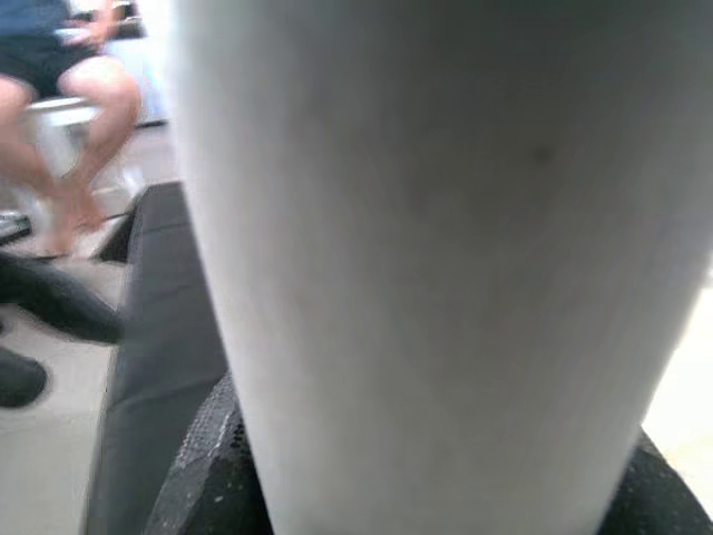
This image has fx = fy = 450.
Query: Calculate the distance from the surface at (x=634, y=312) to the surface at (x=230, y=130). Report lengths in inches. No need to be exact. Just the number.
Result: 2
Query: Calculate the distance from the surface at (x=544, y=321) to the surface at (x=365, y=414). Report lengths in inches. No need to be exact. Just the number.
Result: 1
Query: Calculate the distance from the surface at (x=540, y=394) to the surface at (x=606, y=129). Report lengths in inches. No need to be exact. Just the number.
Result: 1
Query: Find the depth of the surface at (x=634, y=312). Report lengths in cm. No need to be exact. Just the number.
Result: 5
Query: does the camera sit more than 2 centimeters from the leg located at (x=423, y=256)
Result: yes
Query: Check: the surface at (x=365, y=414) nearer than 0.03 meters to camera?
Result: no
